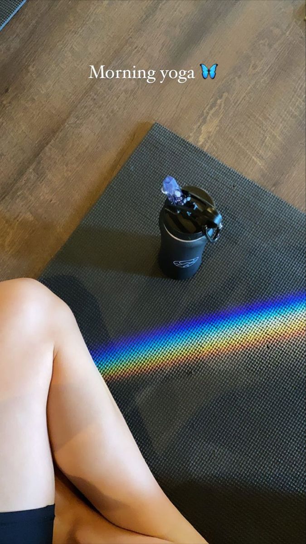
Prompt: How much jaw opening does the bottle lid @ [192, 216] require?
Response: Looks like 0.09 m.

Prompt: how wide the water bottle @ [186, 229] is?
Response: Roughly 0.11 m.

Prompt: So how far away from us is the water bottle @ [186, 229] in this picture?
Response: Approximately 1.22 m.

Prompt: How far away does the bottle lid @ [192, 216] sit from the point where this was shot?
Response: It's about 1.21 m away.

